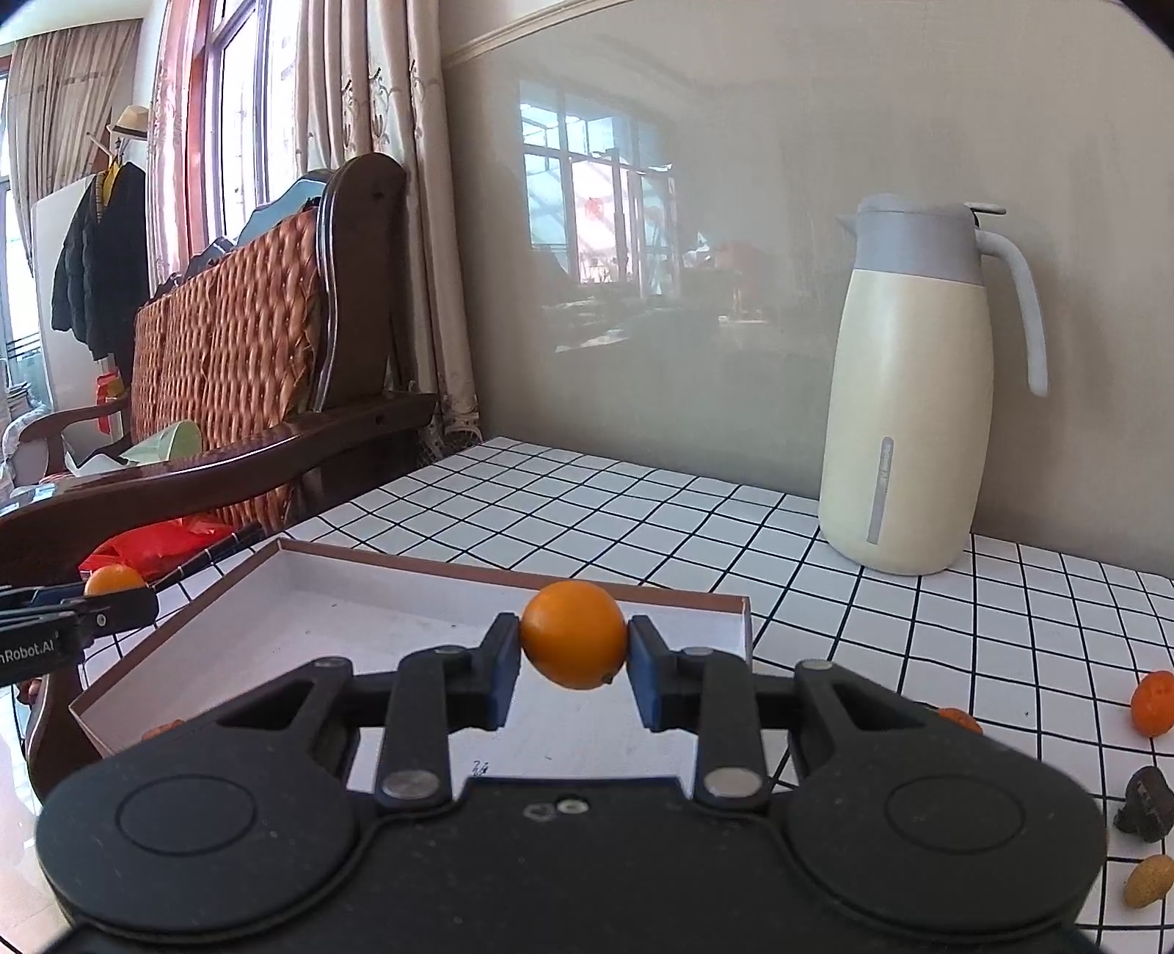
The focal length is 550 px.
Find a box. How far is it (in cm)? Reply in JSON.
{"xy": [295, 604], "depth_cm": 36.6}
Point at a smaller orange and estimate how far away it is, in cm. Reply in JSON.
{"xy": [116, 577], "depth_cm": 19.2}
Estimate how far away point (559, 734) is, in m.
0.26
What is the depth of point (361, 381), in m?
0.66
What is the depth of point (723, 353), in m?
0.53
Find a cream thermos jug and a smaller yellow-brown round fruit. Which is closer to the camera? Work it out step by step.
Cream thermos jug: at (915, 362), depth: about 30.3 cm
Smaller yellow-brown round fruit: at (572, 624), depth: about 12.7 cm
Comparison: 12.7 < 30.3
Closer: smaller yellow-brown round fruit
